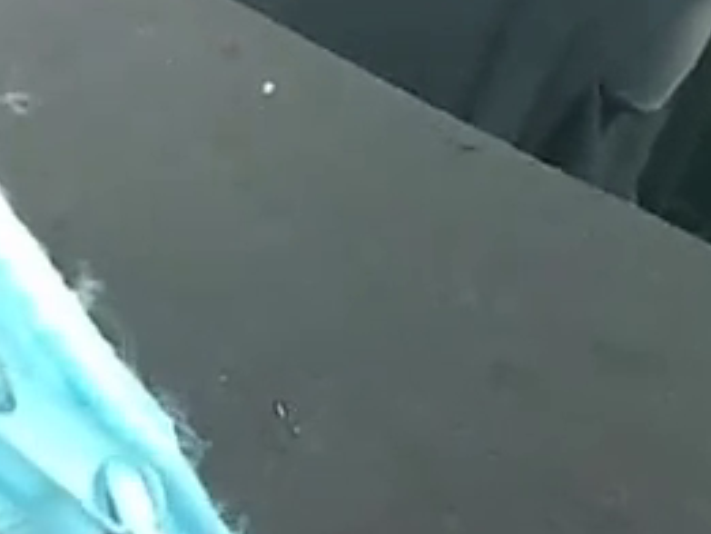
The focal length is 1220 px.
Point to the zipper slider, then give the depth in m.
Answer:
(126, 505), 0.139 m

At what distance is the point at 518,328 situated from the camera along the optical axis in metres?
0.40

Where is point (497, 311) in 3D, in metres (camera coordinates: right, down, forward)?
(0.046, 0.015, 0.404)

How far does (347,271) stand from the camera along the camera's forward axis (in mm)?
402

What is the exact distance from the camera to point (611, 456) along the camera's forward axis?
36.5 centimetres

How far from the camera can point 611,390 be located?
389 millimetres

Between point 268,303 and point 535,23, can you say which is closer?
point 268,303

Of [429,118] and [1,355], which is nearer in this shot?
[1,355]

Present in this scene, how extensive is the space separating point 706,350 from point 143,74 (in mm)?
224

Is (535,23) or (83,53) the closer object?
(83,53)

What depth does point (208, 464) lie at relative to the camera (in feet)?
1.05

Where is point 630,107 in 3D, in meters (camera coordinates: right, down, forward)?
(0.168, -0.097, 0.777)

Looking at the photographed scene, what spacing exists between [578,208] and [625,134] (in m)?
0.35

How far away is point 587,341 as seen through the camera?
40.5 cm

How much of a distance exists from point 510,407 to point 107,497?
0.24 meters

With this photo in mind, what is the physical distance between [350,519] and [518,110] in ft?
1.49

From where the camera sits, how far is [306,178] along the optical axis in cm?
43.6

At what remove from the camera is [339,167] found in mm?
446
